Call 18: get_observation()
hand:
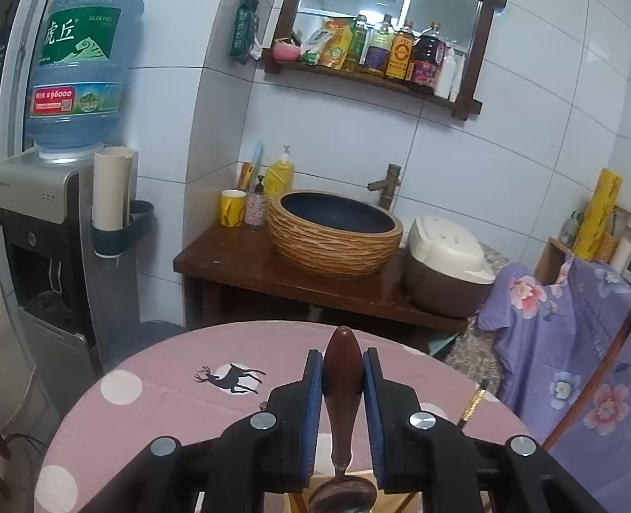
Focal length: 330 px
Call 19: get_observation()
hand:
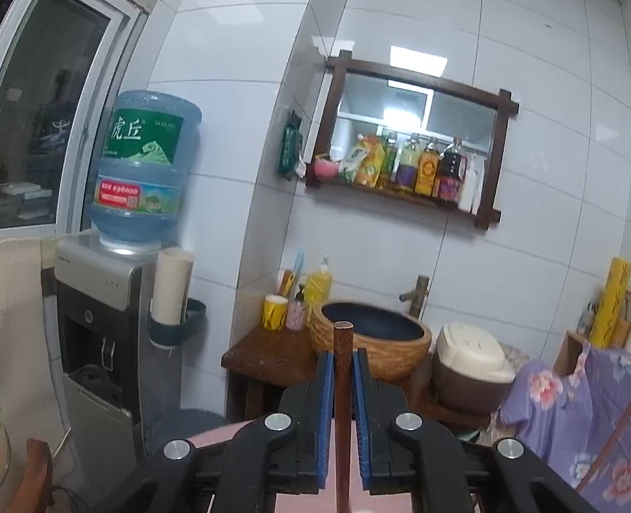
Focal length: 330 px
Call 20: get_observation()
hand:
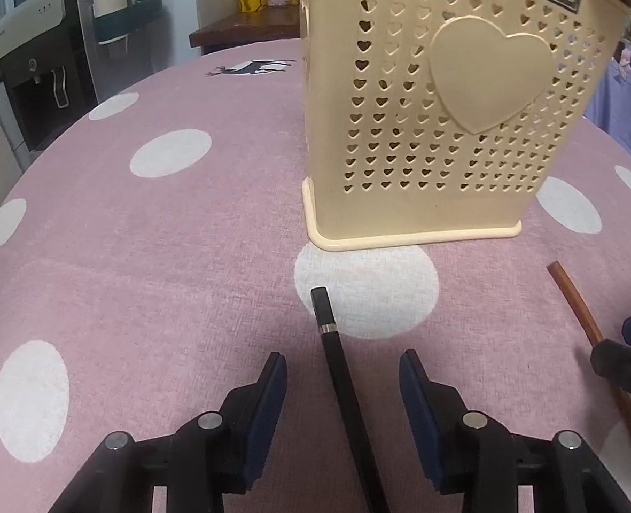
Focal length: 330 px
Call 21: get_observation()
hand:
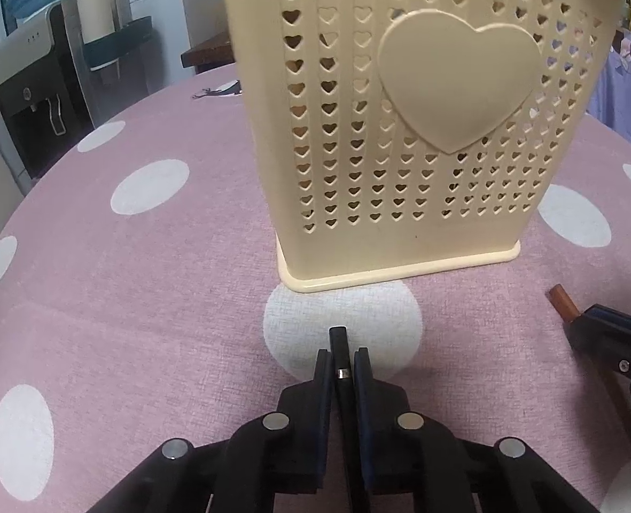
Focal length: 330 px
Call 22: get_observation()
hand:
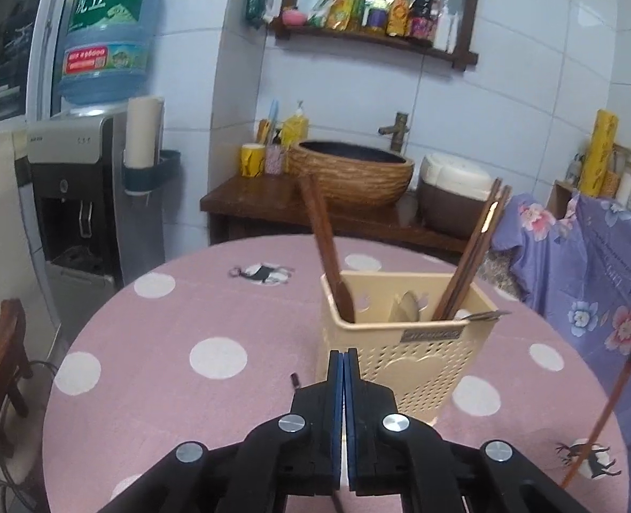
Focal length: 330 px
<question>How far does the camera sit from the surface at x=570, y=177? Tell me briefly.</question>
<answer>The surface at x=570, y=177 sits about 106.3 cm away.</answer>
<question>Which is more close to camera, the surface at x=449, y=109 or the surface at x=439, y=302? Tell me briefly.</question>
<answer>The surface at x=439, y=302 is in front.</answer>
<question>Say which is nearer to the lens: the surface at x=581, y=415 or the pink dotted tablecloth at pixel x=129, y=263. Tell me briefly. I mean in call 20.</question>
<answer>That would be the surface at x=581, y=415.</answer>
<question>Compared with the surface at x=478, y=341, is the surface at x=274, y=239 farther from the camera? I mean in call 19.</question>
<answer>Yes</answer>
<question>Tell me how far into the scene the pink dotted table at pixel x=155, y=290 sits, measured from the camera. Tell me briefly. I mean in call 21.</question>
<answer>16.1 cm.</answer>
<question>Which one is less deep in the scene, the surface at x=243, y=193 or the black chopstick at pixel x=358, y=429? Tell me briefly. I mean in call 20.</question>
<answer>The black chopstick at pixel x=358, y=429 is in front.</answer>
